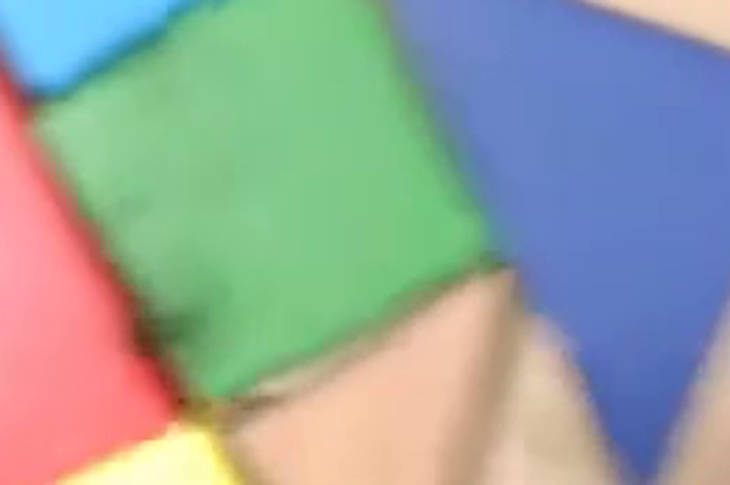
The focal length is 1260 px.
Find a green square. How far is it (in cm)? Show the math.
Position in the image: (260, 171)
Edge pixels: (183, 18), (358, 332)
Apparent size = √((358 - 183)² + (332 - 18)²) = 359 px
Real size ≈ 3.7 cm
Depth = focal length × real size / apparent size = 1260 × 3.7 / 359 = 13.0 cm
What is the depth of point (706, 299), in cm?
13.5
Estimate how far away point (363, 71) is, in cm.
13.0
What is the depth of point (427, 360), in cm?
13.9
